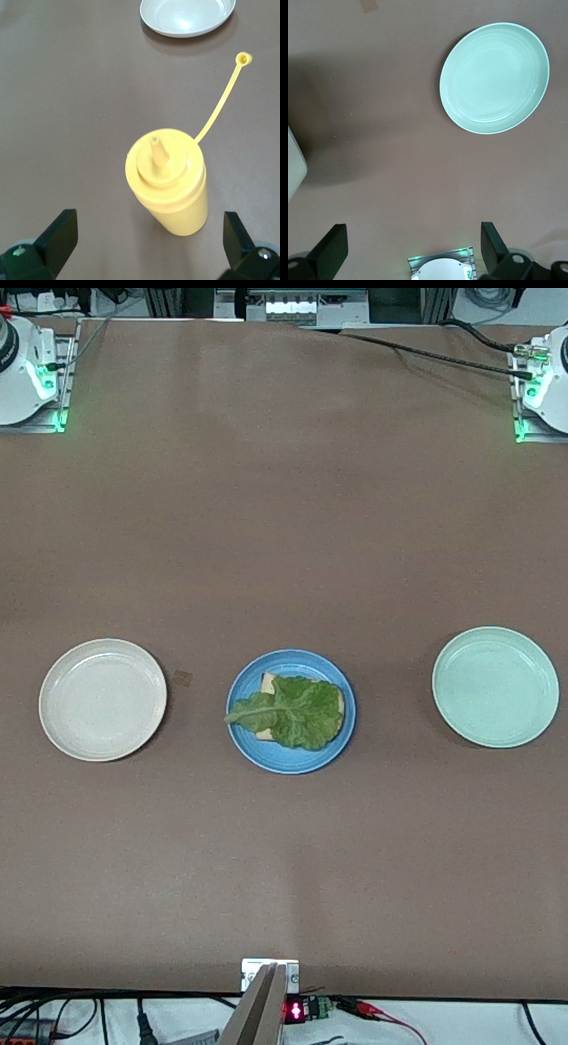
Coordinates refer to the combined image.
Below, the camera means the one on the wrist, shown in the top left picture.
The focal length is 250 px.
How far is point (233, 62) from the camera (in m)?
0.441
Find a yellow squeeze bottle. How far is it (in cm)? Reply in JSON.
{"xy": [169, 180], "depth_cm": 17.3}
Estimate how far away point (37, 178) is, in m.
0.384
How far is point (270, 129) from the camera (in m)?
0.364
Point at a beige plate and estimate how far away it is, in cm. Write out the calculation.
Location: (187, 4)
Opposite edges: (140, 6), (234, 6)
Span in the image = 234 - 140 = 94 px
Physical span ≈ 20.0 cm
Depth = focal length · physical span / span in the image = 250 · 20.0 / 94 = 53.2 cm
